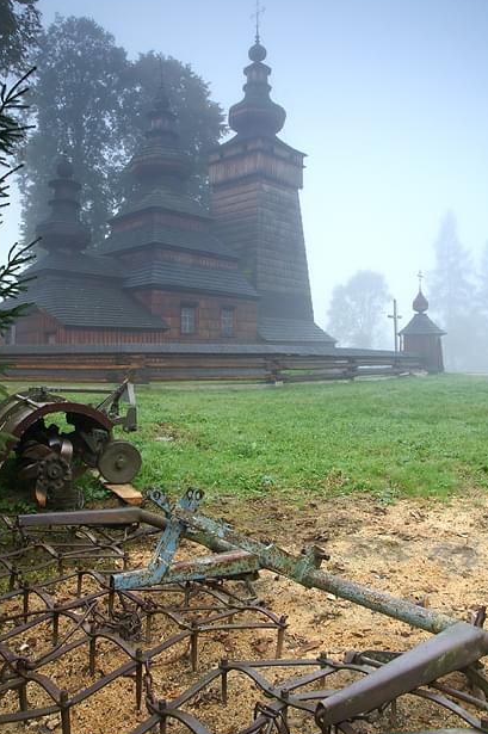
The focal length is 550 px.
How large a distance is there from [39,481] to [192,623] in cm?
269

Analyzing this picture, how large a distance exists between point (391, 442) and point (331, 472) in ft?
7.17

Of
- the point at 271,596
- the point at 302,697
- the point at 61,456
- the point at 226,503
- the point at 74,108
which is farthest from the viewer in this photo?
the point at 74,108

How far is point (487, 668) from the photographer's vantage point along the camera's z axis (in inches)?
114

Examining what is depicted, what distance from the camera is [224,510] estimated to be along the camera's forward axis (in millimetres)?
5620

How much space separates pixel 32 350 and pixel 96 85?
31418 mm

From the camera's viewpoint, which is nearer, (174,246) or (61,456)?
(61,456)

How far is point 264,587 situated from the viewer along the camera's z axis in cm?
383

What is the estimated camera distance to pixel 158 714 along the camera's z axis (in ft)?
6.43

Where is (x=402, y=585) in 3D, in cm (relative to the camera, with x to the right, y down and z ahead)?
(112, 154, 393)

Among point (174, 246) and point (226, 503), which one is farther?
point (174, 246)

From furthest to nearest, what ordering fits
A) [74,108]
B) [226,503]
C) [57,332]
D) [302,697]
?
1. [74,108]
2. [57,332]
3. [226,503]
4. [302,697]

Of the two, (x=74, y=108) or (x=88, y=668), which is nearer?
(x=88, y=668)

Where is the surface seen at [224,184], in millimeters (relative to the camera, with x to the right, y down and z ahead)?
(-1175, -11207, 33410)

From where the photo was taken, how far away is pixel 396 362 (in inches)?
1242

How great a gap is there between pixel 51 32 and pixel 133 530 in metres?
49.6

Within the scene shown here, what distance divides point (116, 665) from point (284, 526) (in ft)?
8.52

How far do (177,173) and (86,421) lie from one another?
29.7 meters

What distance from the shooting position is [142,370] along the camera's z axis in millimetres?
17885

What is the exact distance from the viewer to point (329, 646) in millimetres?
3073

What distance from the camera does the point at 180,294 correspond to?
89.8 feet

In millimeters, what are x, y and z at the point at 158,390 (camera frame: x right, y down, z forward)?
(-2605, 718, 16653)

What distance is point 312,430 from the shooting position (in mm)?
9850
